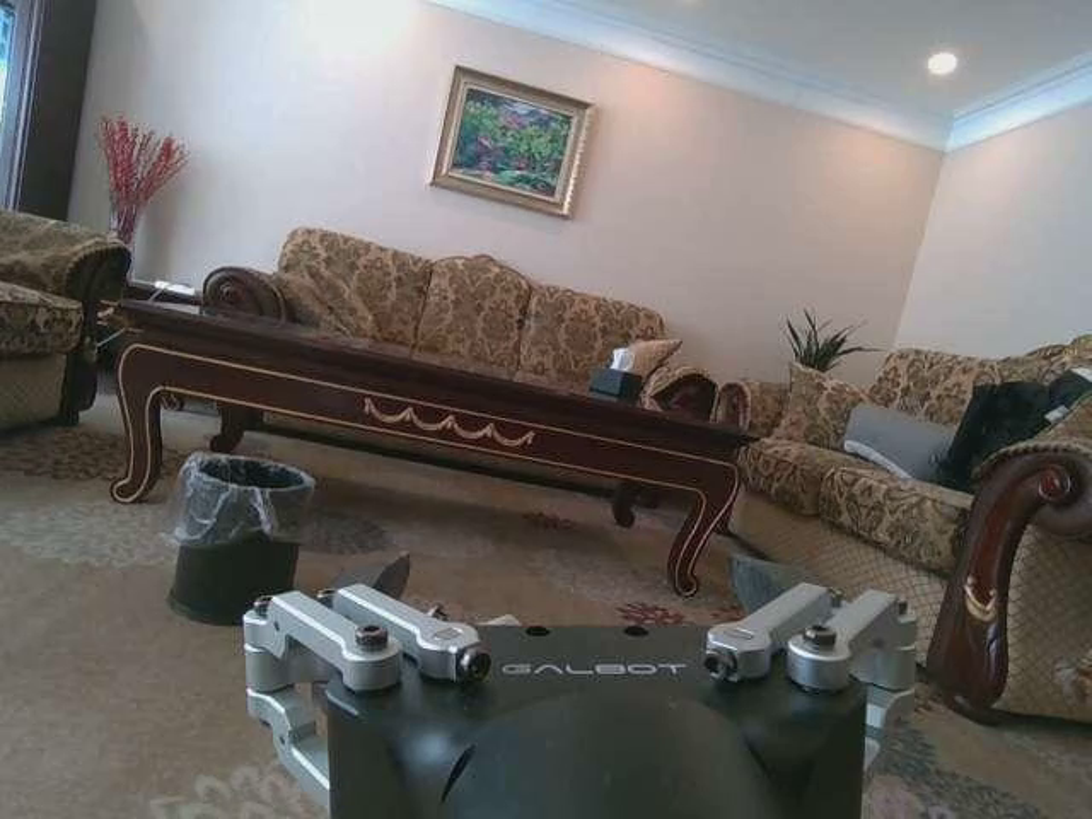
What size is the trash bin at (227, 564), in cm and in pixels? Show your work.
Real size ≈ 33.1 cm
Endpoints: (215, 623), (251, 457)
Size in the image = √((251 - 215)² + (623 - 457)²) = 170 px
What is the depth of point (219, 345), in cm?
165.2
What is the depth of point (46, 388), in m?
2.061
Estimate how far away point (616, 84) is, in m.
3.693
